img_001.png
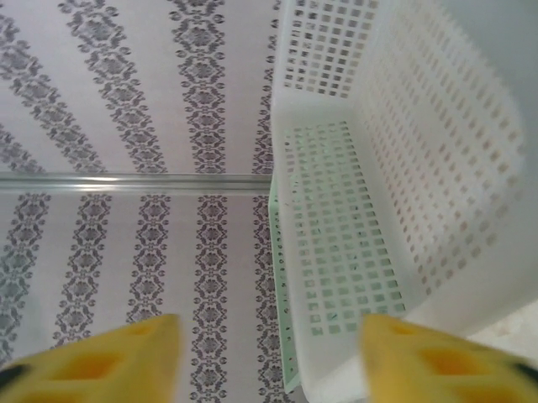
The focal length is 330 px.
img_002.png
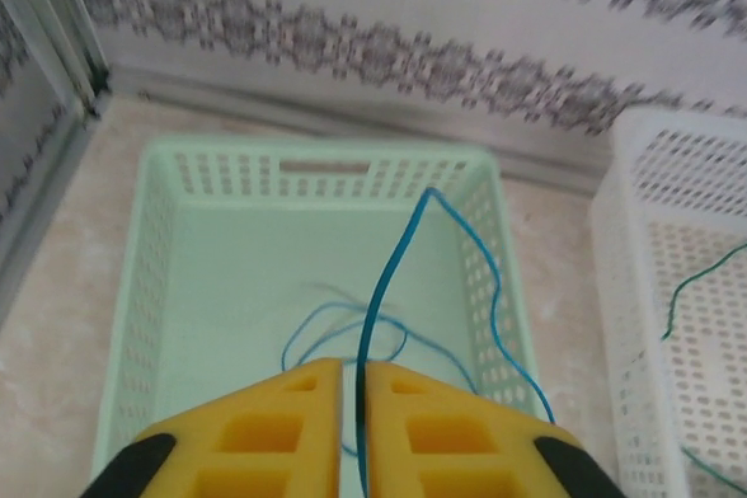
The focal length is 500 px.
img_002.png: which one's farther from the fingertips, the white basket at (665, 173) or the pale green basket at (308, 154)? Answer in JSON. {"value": "white basket"}
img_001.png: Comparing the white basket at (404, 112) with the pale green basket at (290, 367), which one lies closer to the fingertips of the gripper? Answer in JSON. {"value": "white basket"}
